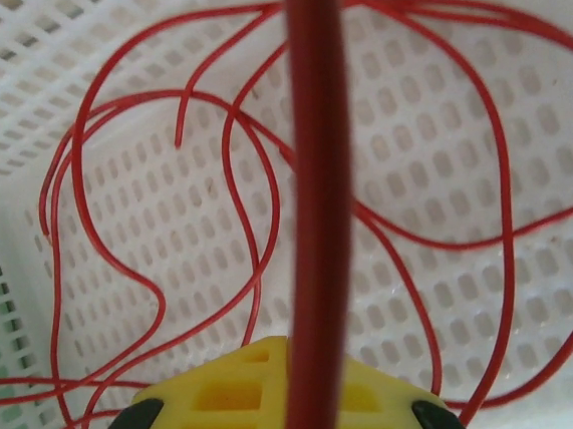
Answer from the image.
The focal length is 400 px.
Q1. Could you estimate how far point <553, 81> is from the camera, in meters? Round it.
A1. 0.13 meters, roughly.

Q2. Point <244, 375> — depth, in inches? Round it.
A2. I'd say 3 inches.

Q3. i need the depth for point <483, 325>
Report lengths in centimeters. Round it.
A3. 15 centimeters, roughly.

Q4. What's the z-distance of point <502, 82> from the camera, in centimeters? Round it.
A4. About 14 centimeters.

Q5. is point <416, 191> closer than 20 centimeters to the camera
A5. yes

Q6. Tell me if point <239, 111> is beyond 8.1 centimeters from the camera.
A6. yes

